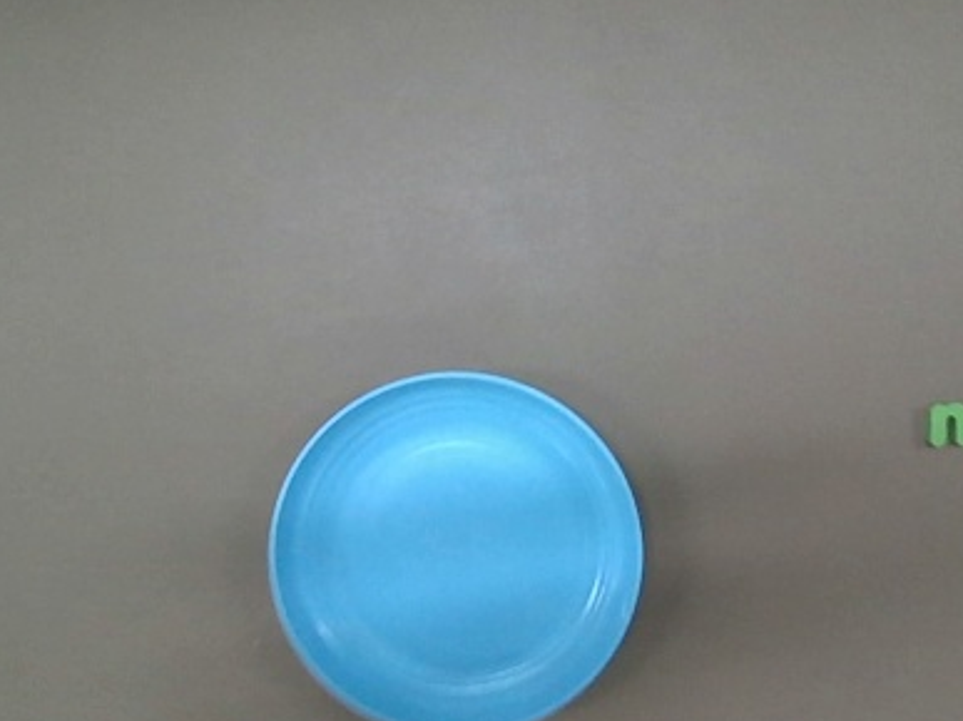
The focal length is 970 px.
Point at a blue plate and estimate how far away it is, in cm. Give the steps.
Location: (454, 540)
Endpoints: (272, 555), (640, 555)
Size in pixels = 640 - 272 = 368 px
Actual size ~ 19.8 cm
Distance from the camera = focal length * actual size / size in pixels = 970 * 19.8 / 368 = 52.2 cm
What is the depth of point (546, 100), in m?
0.52
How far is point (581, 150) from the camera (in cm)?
52.0
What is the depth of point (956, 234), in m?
0.53
